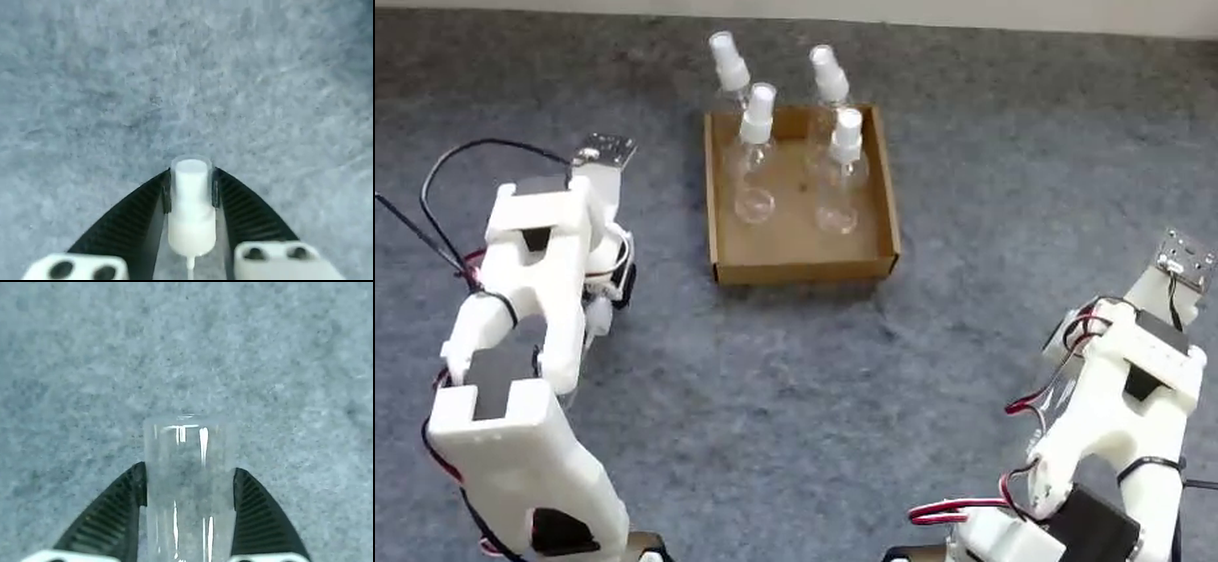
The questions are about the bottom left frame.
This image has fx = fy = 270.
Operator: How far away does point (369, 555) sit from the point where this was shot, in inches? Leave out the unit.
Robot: 5.6
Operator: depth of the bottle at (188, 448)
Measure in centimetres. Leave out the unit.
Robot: 13.3
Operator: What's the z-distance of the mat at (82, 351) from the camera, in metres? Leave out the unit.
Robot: 0.138
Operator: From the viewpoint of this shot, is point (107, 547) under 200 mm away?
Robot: Yes.
